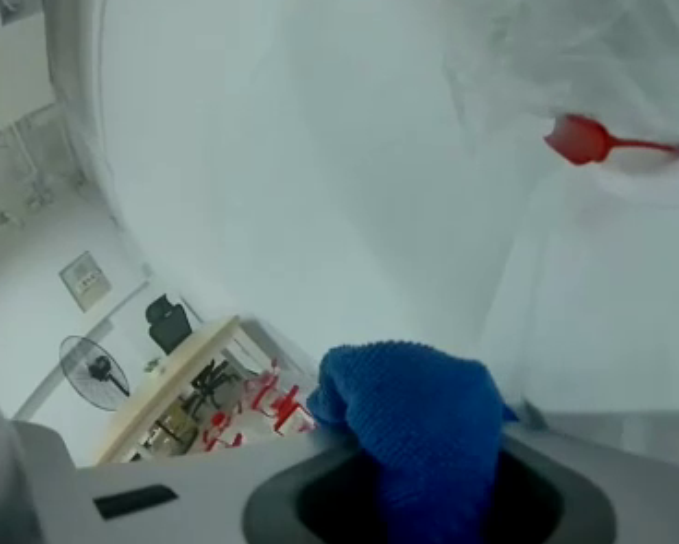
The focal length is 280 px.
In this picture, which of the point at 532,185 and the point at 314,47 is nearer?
the point at 532,185

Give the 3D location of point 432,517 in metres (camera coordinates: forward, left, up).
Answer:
(0.056, -0.020, -0.066)

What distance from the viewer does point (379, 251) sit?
484mm

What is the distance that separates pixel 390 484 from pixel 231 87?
64.6 centimetres

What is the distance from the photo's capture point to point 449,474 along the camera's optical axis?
5.9cm

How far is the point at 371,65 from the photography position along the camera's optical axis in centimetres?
30.0

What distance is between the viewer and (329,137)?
413 millimetres

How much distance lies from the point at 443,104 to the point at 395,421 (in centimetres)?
31.7

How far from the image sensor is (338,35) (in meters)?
0.304

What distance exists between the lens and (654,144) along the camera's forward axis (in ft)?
0.197

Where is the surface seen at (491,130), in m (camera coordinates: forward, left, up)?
(0.246, -0.151, 0.155)

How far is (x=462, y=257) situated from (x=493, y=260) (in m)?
0.048

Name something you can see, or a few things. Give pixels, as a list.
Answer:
- blue cloth [405, 388]

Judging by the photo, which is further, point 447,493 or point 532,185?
point 532,185

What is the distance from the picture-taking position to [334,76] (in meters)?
0.344

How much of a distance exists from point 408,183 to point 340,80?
0.169m

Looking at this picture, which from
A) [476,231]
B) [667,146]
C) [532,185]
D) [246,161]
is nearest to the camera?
[667,146]

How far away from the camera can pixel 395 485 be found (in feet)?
0.210
